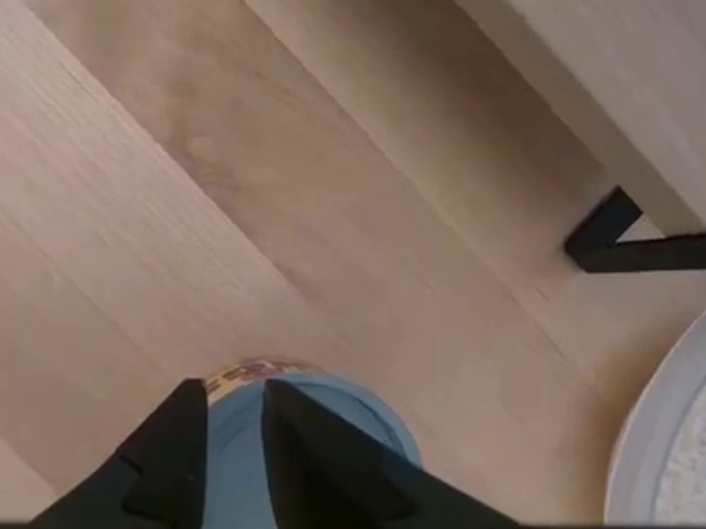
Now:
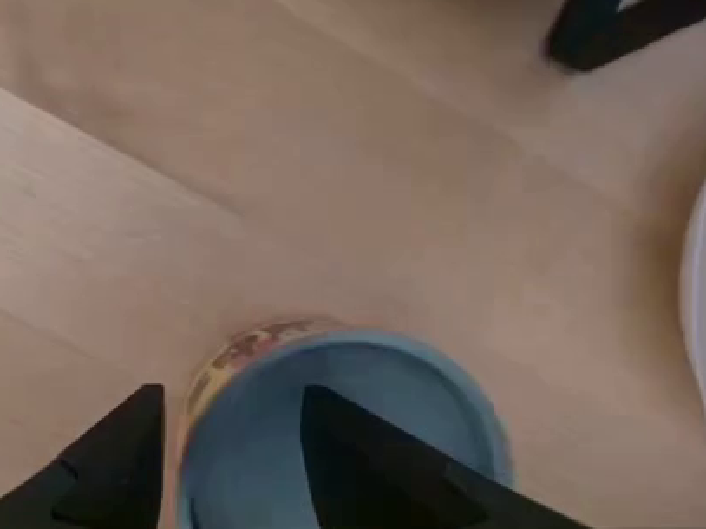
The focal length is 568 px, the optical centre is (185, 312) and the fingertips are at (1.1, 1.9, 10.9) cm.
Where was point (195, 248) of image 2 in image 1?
[251, 298]
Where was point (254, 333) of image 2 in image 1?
[262, 363]
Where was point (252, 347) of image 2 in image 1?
[260, 371]
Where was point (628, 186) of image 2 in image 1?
[593, 364]
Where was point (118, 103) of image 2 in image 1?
[243, 181]
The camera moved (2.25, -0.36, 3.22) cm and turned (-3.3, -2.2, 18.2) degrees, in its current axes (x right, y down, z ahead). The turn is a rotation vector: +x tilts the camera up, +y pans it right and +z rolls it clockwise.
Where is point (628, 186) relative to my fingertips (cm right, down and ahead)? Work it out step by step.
In image 1: (593, 364)
Lens distortion: small, but the shift is too small to rely on once the turn is undone
Estimated depth: about 13.6 cm
Right of the camera: about 10.8 cm
Down from the camera: about -3.1 cm
Offset = (right, down, depth) - fingertips = (10.8, -3.1, 13.6) - (1.1, 1.9, 10.9) = (9.7, -5.0, 2.7) cm
Would the fingertips close on that exact spot? no
